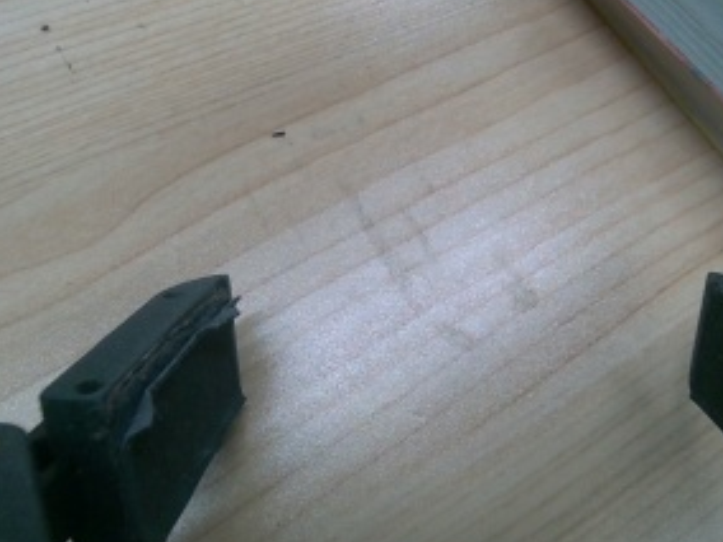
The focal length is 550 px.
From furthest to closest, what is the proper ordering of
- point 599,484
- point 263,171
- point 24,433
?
point 263,171 > point 599,484 > point 24,433

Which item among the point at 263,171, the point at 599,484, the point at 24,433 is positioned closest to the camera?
the point at 24,433

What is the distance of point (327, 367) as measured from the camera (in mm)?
108

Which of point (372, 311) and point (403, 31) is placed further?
point (403, 31)

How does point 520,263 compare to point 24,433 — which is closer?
point 24,433

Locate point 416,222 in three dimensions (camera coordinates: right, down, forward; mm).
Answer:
(12, -10, 119)

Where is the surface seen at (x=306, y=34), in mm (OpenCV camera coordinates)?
(-13, -58, 137)

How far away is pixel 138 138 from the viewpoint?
0.126 metres

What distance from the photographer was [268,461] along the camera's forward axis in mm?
102

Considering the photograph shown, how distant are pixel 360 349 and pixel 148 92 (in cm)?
7.7

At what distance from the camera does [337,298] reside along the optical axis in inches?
4.43

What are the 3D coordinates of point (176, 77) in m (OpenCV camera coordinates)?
(-0.043, -0.045, 0.132)

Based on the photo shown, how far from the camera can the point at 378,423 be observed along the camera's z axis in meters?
0.104

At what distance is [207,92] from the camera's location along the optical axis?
0.427ft

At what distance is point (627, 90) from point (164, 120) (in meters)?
0.111

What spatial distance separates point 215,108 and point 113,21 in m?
0.036

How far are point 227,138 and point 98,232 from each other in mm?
34

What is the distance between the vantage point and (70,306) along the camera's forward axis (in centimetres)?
11.2

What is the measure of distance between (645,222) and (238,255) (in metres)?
0.089

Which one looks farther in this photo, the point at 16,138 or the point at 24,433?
the point at 16,138

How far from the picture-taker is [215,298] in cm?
8.6

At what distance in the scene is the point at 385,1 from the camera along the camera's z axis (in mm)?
141

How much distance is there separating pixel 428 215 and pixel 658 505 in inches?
2.84
